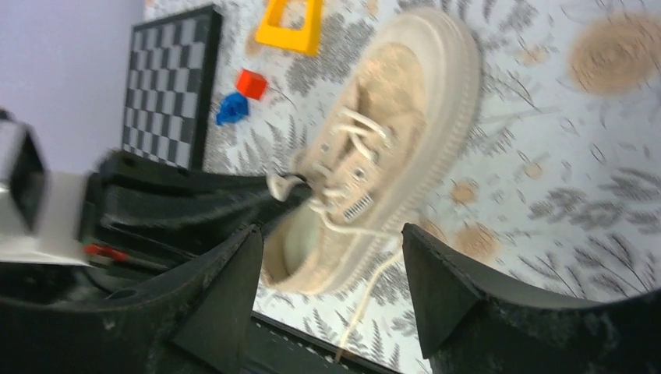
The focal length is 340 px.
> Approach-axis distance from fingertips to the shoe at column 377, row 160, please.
It's 87 millimeters.
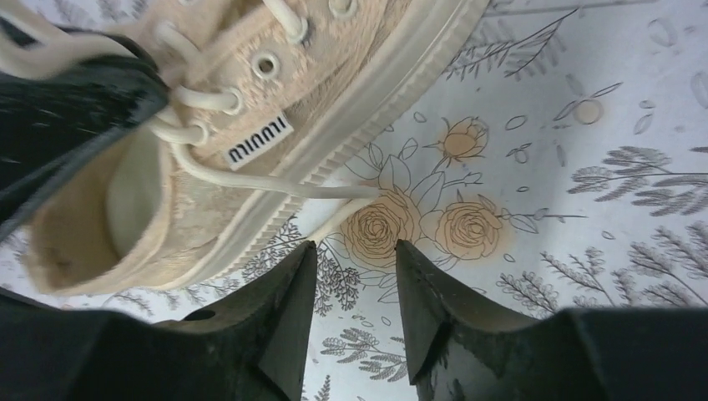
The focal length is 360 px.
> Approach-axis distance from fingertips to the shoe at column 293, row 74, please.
It's 25 millimeters.
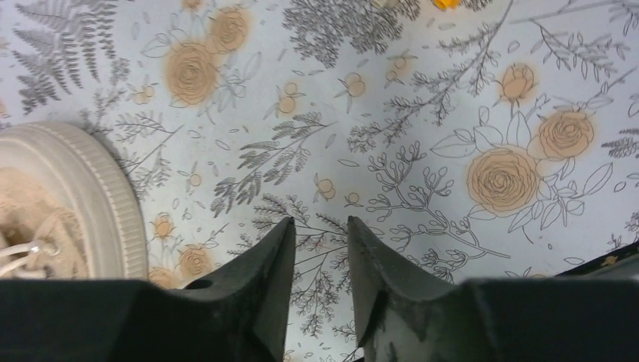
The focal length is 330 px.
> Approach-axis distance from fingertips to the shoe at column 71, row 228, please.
It's 35 millimeters.
